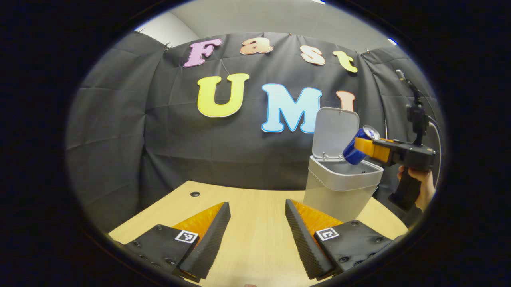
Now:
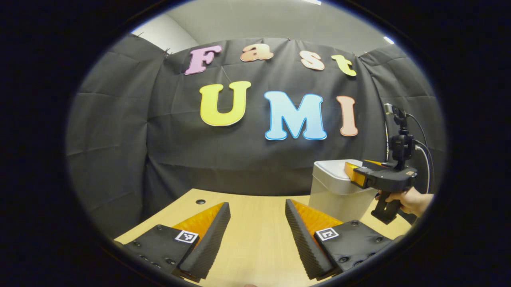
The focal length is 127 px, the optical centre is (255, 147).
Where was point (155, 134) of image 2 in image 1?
[152, 126]
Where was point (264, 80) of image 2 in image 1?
[263, 73]
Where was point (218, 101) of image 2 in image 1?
[216, 93]
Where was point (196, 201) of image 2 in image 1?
[191, 194]
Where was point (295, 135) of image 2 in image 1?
[292, 128]
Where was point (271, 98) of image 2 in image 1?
[269, 90]
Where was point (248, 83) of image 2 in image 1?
[246, 76]
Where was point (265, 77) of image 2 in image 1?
[264, 69]
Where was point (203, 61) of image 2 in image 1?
[203, 54]
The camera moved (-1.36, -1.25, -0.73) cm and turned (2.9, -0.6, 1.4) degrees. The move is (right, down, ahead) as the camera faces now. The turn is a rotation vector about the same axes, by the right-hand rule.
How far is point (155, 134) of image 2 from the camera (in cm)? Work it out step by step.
In image 1: (152, 126)
Lens distortion: too large to triangulate
Depth by eye: about 71.2 cm
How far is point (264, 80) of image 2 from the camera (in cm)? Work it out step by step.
In image 1: (263, 73)
Lens distortion: too large to triangulate
Depth by eye: about 66.6 cm
